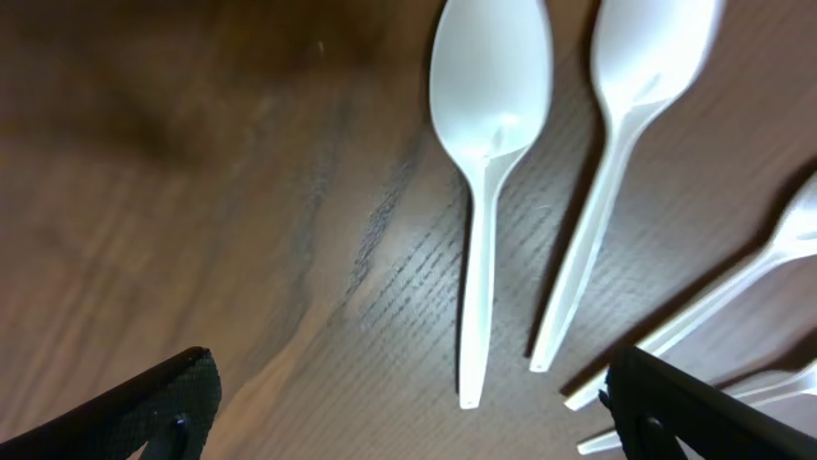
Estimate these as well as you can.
Input: does the white spoon at (492, 56) fall within 12 centimeters of gripper tips
Answer yes or no.
Output: Yes
Input: Is the pale utensil at (793, 243) at a distance of less than 30 centimeters from the tips of the gripper fingers? Answer yes or no.
Output: Yes
